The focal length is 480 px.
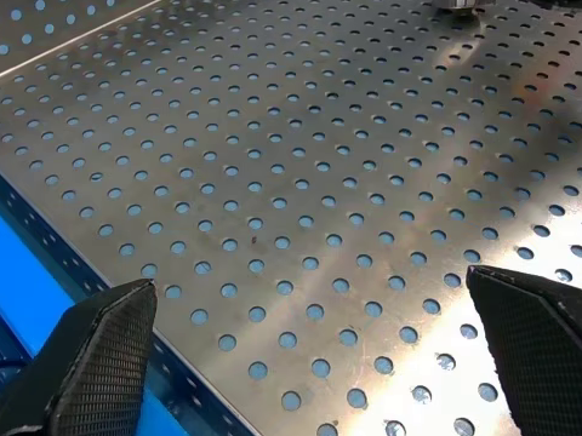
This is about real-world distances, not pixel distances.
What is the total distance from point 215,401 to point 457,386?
0.098 metres

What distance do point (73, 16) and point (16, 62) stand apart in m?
0.053

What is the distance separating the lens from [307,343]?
197 mm

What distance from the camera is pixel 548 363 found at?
7.8 cm

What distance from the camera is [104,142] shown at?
281 mm

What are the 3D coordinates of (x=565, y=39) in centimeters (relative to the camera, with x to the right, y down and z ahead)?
(19.5, -12.8, 34.7)

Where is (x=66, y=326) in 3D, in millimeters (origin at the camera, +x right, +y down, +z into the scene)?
(-37, 18, 76)

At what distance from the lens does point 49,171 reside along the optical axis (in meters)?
0.263

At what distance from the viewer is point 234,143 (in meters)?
0.280

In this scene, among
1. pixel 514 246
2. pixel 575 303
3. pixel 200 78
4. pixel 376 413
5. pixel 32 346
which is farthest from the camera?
pixel 200 78

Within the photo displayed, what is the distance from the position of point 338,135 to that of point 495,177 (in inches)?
3.50

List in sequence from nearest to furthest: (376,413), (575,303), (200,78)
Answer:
(575,303) < (376,413) < (200,78)

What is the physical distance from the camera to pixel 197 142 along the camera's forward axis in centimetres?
28.1

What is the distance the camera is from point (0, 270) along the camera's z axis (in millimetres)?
122

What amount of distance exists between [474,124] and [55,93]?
26.9 centimetres

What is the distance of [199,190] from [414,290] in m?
0.121

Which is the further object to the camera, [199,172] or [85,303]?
[199,172]

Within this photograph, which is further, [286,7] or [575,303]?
[286,7]

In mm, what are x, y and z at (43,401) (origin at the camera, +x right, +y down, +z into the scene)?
(-33, 24, 60)

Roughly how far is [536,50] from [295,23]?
0.173 metres

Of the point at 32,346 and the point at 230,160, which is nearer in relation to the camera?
the point at 32,346

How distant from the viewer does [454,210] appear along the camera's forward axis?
244mm

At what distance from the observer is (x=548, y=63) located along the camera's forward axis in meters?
0.330
